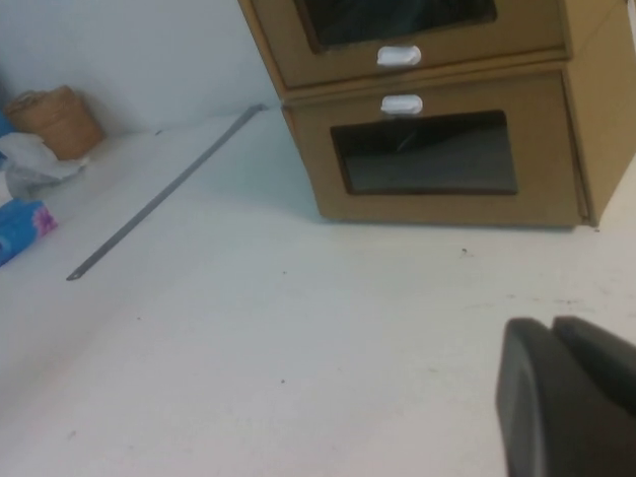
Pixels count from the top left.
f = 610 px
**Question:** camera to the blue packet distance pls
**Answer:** 960 millimeters

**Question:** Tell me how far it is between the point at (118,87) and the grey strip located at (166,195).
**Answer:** 502 millimeters

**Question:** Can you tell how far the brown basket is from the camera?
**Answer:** 1345 millimeters

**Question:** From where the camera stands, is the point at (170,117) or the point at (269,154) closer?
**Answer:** the point at (269,154)

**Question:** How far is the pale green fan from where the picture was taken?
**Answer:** I can't see the pale green fan here.

